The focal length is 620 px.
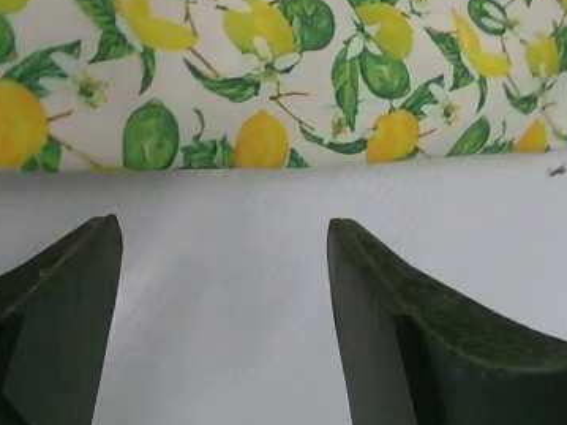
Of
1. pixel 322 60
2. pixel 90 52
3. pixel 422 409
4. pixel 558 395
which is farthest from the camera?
pixel 322 60

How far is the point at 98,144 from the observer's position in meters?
0.173

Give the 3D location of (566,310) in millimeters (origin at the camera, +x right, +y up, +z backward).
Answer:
(141, -48, -321)

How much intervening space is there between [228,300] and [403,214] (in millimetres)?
84

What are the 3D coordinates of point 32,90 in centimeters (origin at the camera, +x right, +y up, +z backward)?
(-6.9, 3.3, -16.3)

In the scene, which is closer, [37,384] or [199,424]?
[37,384]

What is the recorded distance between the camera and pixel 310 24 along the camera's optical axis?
0.202 m

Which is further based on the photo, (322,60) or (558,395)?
(322,60)

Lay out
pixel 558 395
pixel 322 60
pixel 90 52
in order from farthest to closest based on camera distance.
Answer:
pixel 322 60
pixel 90 52
pixel 558 395

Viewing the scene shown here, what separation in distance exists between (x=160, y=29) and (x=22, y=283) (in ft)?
0.347

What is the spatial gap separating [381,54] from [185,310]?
4.41 inches

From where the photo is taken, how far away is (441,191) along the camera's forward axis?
26.9 cm

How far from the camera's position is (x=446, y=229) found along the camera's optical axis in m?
0.273

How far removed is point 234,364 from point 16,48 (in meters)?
0.132

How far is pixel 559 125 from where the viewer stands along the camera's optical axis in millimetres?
276

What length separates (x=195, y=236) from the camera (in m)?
0.214

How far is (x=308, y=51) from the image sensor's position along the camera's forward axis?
7.94 inches

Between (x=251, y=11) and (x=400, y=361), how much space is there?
0.141 m

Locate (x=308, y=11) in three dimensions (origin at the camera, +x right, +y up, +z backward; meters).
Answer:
(0.008, 0.067, -0.202)

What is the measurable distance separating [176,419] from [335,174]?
0.106 metres

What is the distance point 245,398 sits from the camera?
23.2cm

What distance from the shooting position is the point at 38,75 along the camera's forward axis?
0.164m
